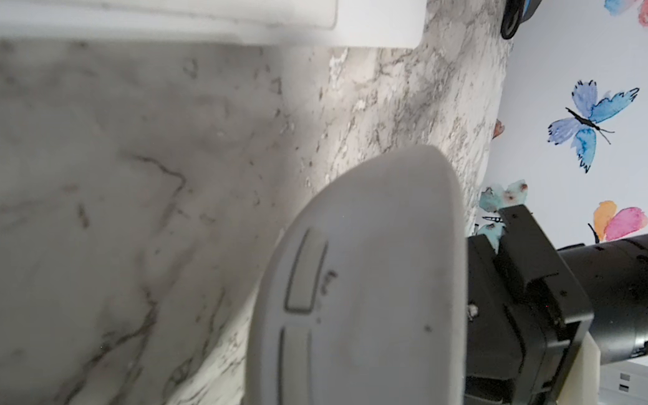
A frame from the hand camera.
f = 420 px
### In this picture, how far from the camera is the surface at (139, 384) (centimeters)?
9.5 cm

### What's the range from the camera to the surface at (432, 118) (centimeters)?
28.6 cm

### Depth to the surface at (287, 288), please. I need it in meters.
0.073 m

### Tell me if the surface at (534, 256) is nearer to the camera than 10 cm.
No

